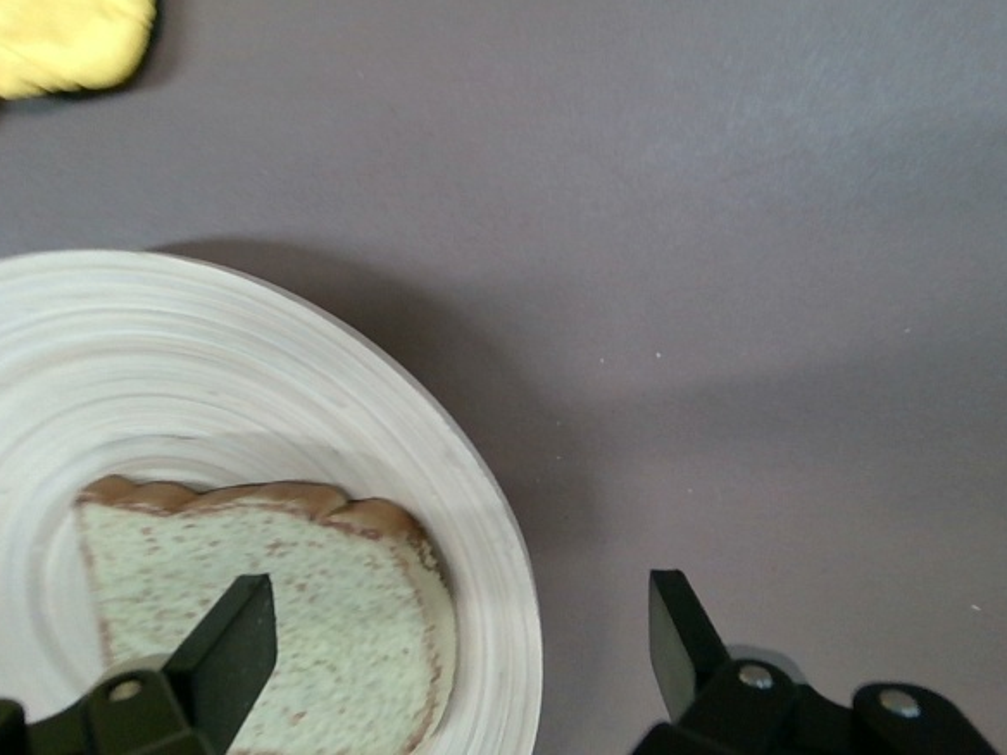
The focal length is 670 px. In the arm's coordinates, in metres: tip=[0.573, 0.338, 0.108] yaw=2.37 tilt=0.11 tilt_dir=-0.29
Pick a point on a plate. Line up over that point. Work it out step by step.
Plate: pixel (143, 366)
Spot straight below the gripper: (489, 491)
Gap right in the image ≈ -0.125 m
Gap up in the image ≈ 0.041 m
Image right, in the arm's axes = (cos(yaw), sin(yaw)) = (cos(2.37), sin(2.37)) = (-0.717, 0.697)
Image up, in the arm's axes = (-sin(yaw), cos(yaw)) = (-0.697, -0.717)
Move = gap right × image right + gap up × image up = -0.125 × (-0.717, 0.697) + 0.041 × (-0.697, -0.717) = (0.061, -0.117) m
Goal = tip + move = (0.573, 0.338) + (0.061, -0.117) = (0.634, 0.221) m
Distance to move = √(0.061² + (-0.117)²) = 0.132 m
Lined up before moving (within 0.02 m)? 0.132 ≥ 0.02, so no
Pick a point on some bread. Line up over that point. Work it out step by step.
Bread: pixel (366, 616)
Spot straight below the gripper: (489, 491)
Gap right in the image ≈ -0.046 m
Gap up in the image ≈ -0.049 m
Image right, in the arm's axes = (cos(yaw), sin(yaw)) = (cos(2.37), sin(2.37)) = (-0.717, 0.697)
Image up, in the arm's axes = (-sin(yaw), cos(yaw)) = (-0.697, -0.717)
Move = gap right × image right + gap up × image up = -0.046 × (-0.717, 0.697) + (-0.049) × (-0.697, -0.717) = (0.067, 0.003) m
Goal = tip + move = (0.573, 0.338) + (0.067, 0.003) = (0.640, 0.341) m
Distance to move = √(0.067² + 0.003²) = 0.067 m
Lined up before moving (within 0.02 m)? 0.067 ≥ 0.02, so no
